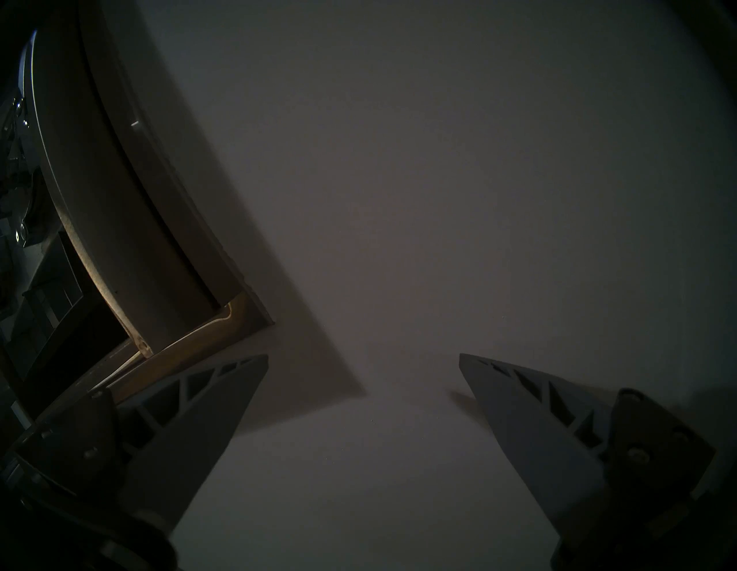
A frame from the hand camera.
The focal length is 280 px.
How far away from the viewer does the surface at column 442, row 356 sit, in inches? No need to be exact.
7 inches.
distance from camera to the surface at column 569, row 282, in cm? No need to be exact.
15 centimetres.
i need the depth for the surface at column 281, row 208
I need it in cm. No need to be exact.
15 centimetres.
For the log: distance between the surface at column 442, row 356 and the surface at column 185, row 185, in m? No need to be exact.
0.18 metres.
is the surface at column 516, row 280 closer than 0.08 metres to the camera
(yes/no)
No.
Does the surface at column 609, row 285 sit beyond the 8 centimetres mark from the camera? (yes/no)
Yes.
